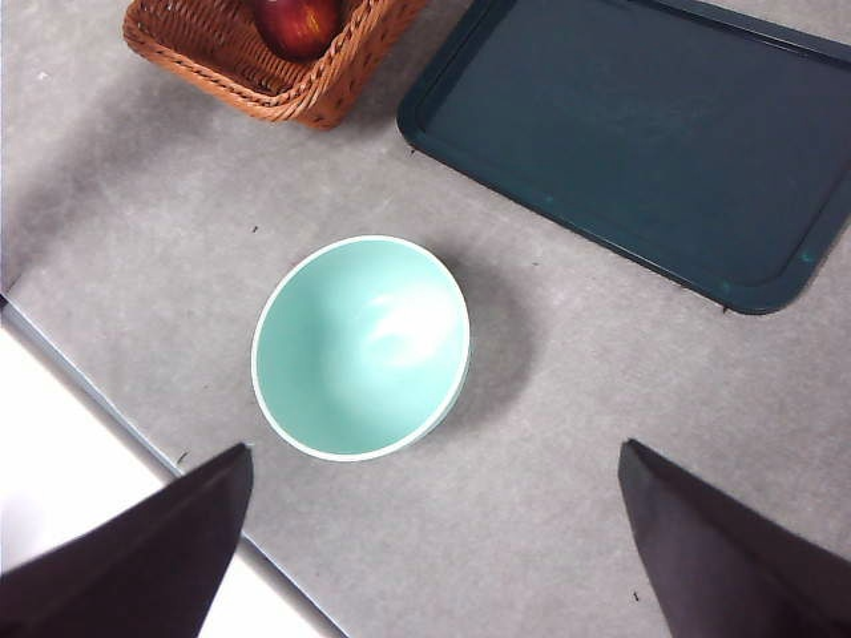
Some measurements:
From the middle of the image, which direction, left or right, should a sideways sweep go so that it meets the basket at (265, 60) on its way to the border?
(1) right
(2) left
2
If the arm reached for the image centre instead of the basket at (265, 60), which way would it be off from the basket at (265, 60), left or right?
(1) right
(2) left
1
